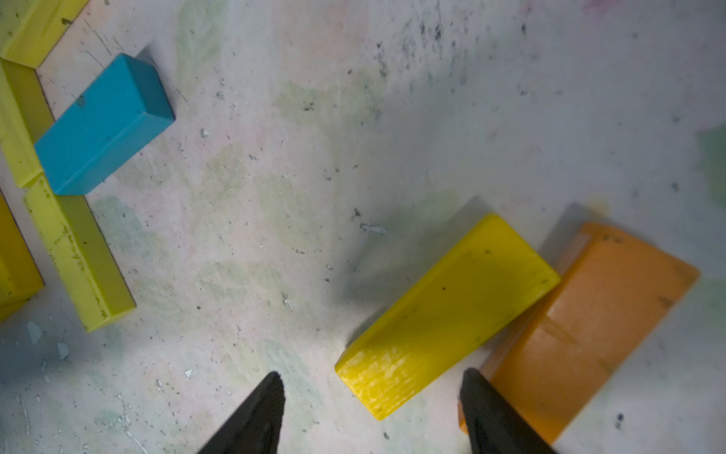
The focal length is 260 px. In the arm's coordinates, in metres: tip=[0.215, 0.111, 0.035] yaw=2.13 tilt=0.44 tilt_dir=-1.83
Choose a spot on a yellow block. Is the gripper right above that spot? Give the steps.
Yellow block: at (492, 276)
Going straight down, the gripper lands at: (379, 355)
Error right in the picture: about 0.042 m
Error up in the picture: about 0.037 m
Picture right, in the arm's axes = (cos(yaw), sin(yaw)) = (cos(2.13), sin(2.13)) = (-0.531, 0.848)
Picture up, in the arm's axes = (-sin(yaw), cos(yaw)) = (-0.848, -0.531)
Move = error right * picture right + error up * picture up = 0.042 * (-0.531, 0.848) + 0.037 * (-0.848, -0.531) = (-0.054, 0.016) m
Target = tip + move = (0.215, 0.111) + (-0.054, 0.016) = (0.161, 0.127) m
Distance to move = sqrt((-0.054)^2 + 0.016^2) = 0.056 m
Lined up (within 0.02 m)? 0.056 >= 0.02, so no
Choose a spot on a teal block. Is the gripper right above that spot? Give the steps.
Teal block: at (119, 114)
Going straight down, the gripper lands at: (379, 355)
Error right in the picture: about -0.138 m
Error up in the picture: about 0.102 m
Picture right, in the arm's axes = (cos(yaw), sin(yaw)) = (cos(2.13), sin(2.13)) = (-0.531, 0.848)
Picture up, in the arm's axes = (-sin(yaw), cos(yaw)) = (-0.848, -0.531)
Move = error right * picture right + error up * picture up = -0.138 * (-0.531, 0.848) + 0.102 * (-0.848, -0.531) = (-0.013, -0.171) m
Target = tip + move = (0.215, 0.111) + (-0.013, -0.171) = (0.202, -0.060) m
Distance to move = sqrt((-0.013)^2 + (-0.171)^2) = 0.171 m
Lined up (within 0.02 m)? 0.171 >= 0.02, so no
